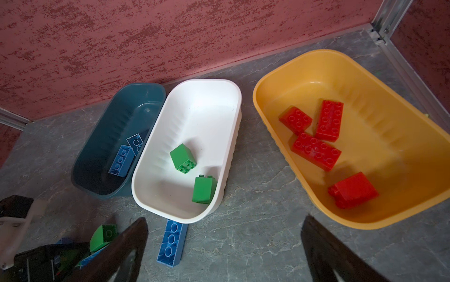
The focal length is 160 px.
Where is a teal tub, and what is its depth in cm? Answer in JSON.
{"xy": [114, 117], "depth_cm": 39.8}
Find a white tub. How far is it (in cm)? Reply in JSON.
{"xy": [202, 107], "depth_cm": 37.8}
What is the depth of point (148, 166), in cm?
30.2
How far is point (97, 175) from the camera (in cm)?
36.6
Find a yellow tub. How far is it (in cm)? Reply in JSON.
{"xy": [341, 73], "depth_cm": 27.1}
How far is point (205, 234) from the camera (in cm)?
26.9
